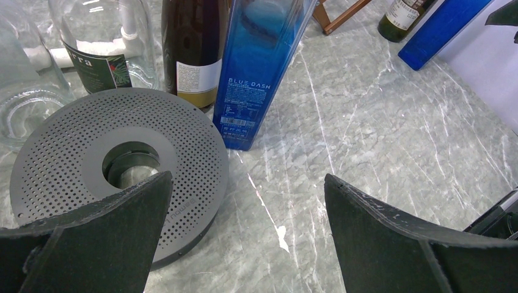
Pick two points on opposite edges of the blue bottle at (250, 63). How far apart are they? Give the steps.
Physical size: about 5.9 cm
Edges: (223, 52), (281, 77)
Size in the image = sqrt((281 - 223)^2 + (77 - 52)^2) = 63 px
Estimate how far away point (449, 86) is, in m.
0.596
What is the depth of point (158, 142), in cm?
28.7
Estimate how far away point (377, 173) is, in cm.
42.4
